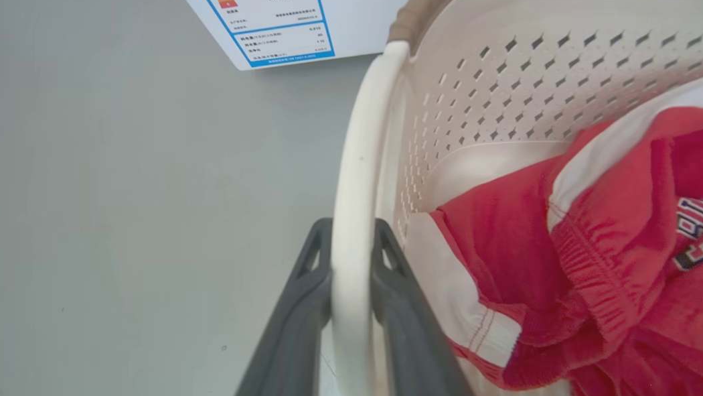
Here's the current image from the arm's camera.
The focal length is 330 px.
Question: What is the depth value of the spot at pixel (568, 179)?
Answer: 0.176 meters

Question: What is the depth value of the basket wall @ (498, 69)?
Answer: 0.181 meters

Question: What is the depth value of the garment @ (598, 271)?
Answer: 0.153 meters

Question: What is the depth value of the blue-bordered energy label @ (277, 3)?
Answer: 0.218 meters

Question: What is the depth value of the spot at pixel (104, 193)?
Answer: 0.311 meters

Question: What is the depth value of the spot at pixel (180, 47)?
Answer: 0.342 meters

